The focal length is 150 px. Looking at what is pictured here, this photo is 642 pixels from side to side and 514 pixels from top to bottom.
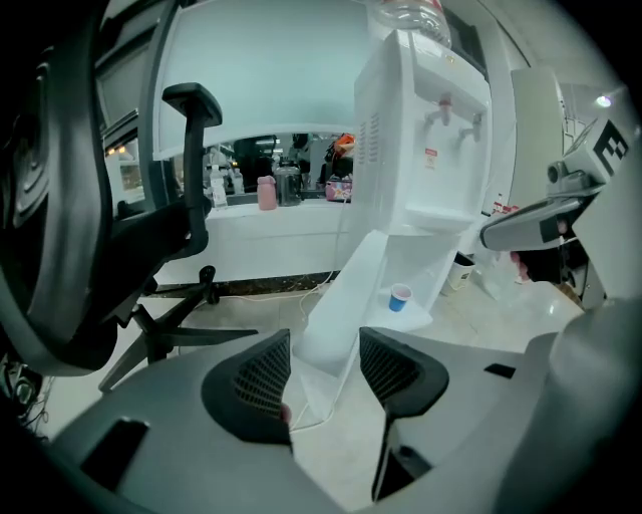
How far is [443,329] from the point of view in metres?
0.48

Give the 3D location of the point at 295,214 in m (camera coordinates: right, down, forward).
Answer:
(-0.099, -0.156, 0.549)

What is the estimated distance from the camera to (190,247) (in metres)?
0.25

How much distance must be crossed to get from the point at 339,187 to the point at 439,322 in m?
0.73

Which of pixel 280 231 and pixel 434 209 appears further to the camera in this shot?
pixel 280 231

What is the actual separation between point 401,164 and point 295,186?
1.712 feet

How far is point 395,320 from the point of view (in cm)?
46.2

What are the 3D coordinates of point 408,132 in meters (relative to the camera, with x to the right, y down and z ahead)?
(0.150, -0.215, 0.197)

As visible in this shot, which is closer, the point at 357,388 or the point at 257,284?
the point at 357,388

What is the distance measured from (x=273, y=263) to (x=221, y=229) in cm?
24.7

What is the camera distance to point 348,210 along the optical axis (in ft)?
1.90

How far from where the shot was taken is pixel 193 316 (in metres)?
0.52

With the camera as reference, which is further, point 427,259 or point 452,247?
point 427,259

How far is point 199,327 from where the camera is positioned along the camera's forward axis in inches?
19.07

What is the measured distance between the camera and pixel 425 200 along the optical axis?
28.3 cm

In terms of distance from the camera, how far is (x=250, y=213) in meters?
0.54

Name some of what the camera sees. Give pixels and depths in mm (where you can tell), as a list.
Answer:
- small blue paper cup (398,296): 460 mm
- pink bottle (266,191): 570 mm
- white counter (270,217): 531 mm
- tall white water dispenser (422,132)

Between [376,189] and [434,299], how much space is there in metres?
0.46
